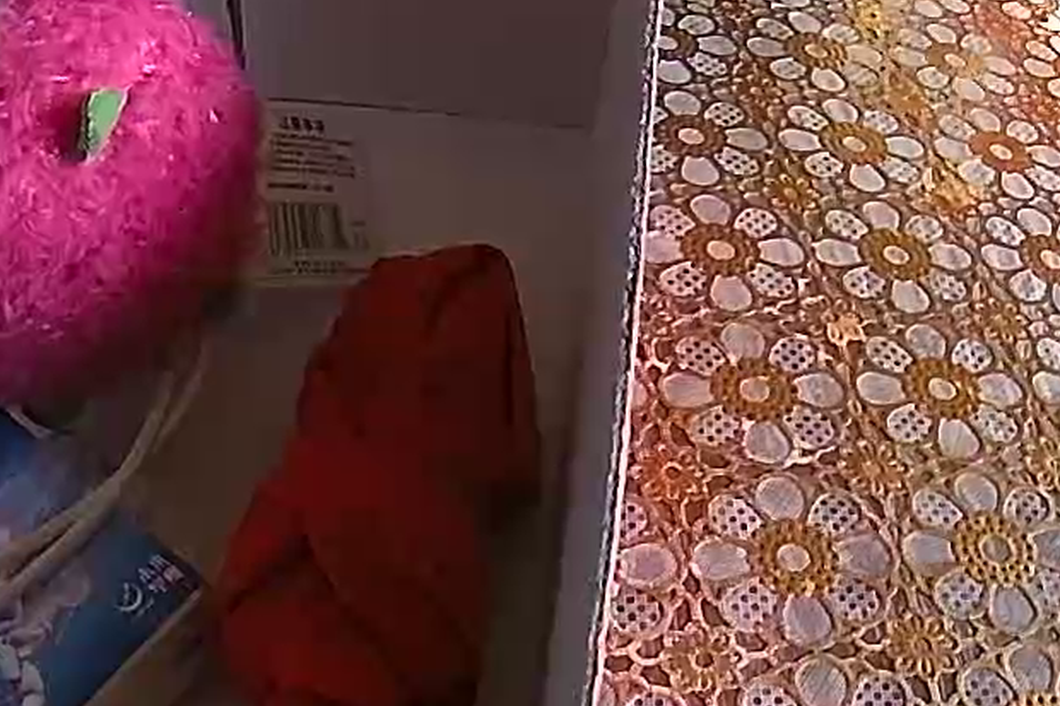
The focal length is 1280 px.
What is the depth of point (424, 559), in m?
0.21
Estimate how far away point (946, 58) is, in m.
0.38
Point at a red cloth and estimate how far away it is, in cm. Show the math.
Pixel: (356, 570)
Opposite edges: (225, 566), (483, 645)
Size in pixels = √((483 - 225)² + (645 - 566)²) = 270 px
True size ≈ 4.6 cm
Distance from the camera = focal length × true size / size in pixels = 1280 × 4.6 / 270 = 21.8 cm
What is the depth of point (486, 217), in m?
0.31
